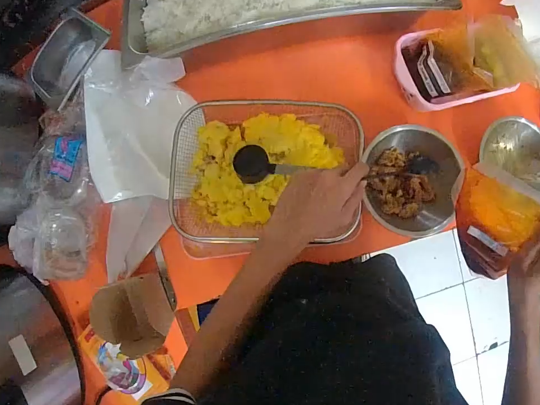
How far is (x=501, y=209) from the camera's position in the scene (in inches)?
11.98

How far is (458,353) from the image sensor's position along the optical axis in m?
1.357

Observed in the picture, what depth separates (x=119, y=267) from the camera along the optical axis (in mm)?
579

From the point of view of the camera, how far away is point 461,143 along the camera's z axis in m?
0.544

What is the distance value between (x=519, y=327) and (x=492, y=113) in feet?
1.387

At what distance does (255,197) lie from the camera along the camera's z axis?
1.818 ft

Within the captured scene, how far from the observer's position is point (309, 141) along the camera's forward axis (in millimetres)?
543

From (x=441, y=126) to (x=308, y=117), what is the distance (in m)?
0.245

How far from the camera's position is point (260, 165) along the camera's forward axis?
533 millimetres

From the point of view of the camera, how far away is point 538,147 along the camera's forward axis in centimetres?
48.9

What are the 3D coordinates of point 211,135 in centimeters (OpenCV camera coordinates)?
(-10.1, -11.1, 56.2)

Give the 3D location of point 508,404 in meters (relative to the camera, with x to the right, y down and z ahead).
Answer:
(0.292, 0.260, 0.304)

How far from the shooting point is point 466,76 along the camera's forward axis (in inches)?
18.25

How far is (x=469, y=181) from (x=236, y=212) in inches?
13.84

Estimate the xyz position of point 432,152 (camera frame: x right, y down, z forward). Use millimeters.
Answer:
(269, -91, 532)
